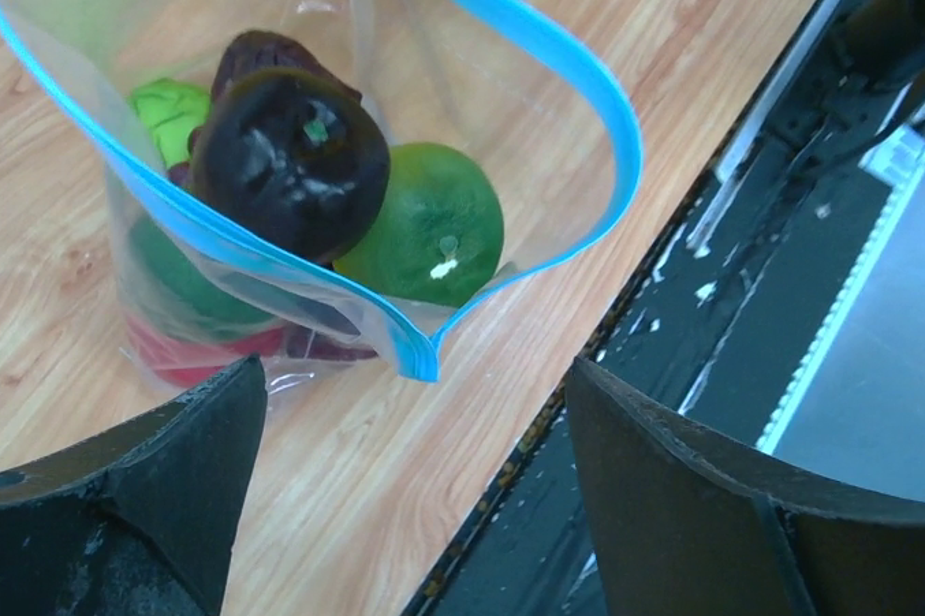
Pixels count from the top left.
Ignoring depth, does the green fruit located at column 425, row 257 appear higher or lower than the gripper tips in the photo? higher
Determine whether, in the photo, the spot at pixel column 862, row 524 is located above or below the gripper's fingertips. below
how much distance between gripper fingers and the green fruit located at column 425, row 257 78 mm
